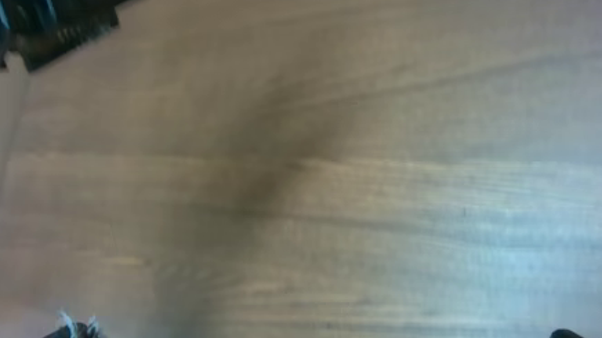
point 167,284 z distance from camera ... 65.7 cm
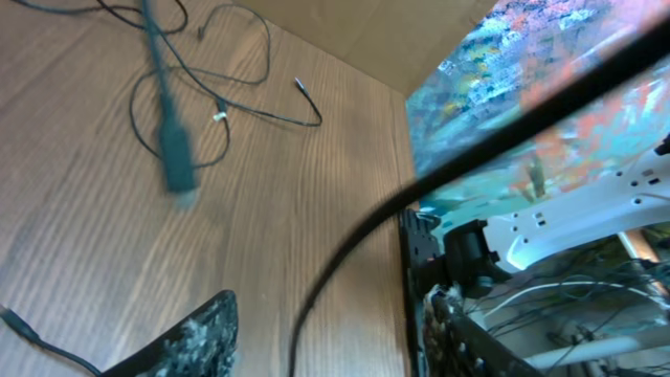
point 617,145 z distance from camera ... 102.6 cm
